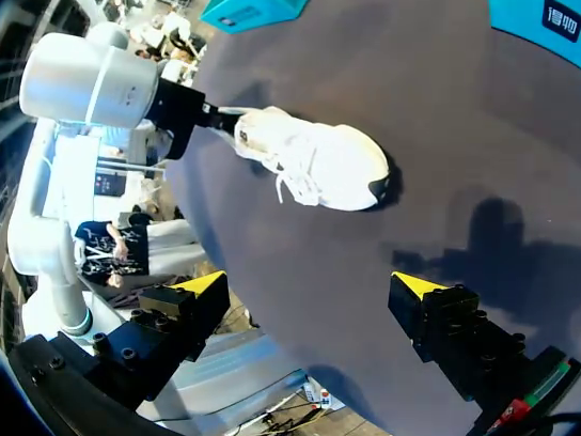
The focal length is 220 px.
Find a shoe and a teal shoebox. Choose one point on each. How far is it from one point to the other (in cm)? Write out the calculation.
Shoe: pixel (331, 167), depth ≈ 24.3 cm
Teal shoebox: pixel (241, 6), depth ≈ 39.1 cm
Difference in the image plane ≈ 47.2 cm
Depth difference = 39.1 − 24.3 = 14.8 cm
Total distance = √(difference in the image plane² + depth difference²) = √(47.2² + 14.8²) = 49.5 cm
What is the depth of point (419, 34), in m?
0.240
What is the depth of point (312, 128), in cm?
26.3
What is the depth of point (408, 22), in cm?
24.9
